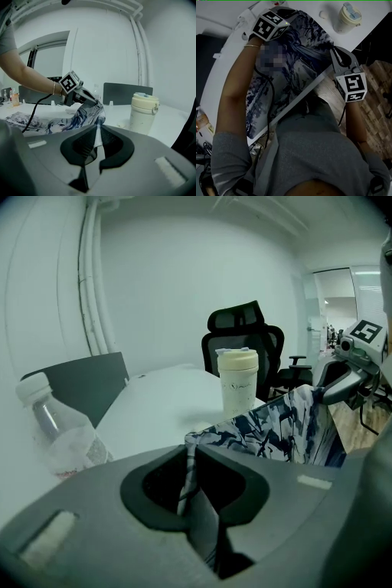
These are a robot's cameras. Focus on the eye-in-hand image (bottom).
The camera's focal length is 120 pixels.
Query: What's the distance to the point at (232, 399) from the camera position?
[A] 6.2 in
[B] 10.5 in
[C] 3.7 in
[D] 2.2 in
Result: B
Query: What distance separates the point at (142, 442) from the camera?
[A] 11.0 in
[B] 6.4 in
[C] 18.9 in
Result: A
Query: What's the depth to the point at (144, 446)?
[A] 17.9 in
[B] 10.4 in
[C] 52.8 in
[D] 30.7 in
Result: B
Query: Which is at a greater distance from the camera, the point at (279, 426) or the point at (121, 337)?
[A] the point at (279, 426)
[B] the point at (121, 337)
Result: B
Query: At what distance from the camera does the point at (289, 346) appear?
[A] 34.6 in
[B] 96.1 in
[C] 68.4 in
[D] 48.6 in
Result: C
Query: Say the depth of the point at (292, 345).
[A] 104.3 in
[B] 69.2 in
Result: B
